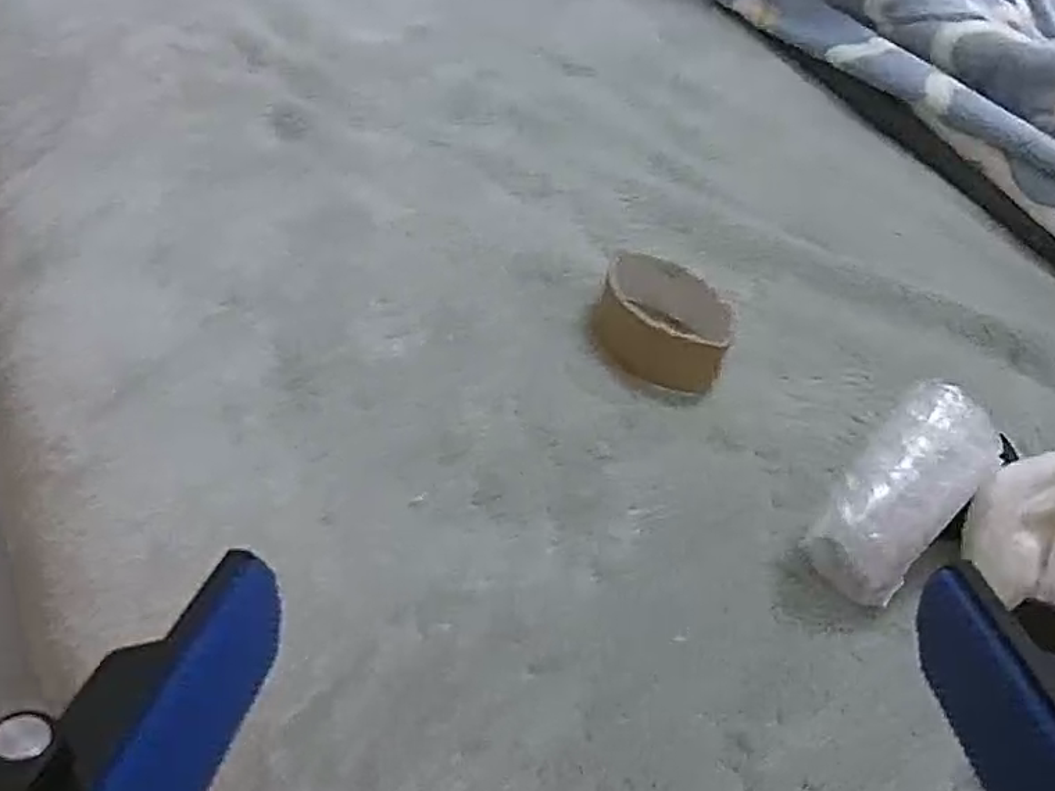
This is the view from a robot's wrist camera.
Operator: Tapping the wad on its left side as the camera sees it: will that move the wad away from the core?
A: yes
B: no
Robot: A: yes
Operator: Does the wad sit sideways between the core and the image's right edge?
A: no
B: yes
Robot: B: yes
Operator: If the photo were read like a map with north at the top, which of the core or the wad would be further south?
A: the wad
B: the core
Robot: A: the wad
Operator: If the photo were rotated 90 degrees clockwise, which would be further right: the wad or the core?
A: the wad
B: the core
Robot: B: the core
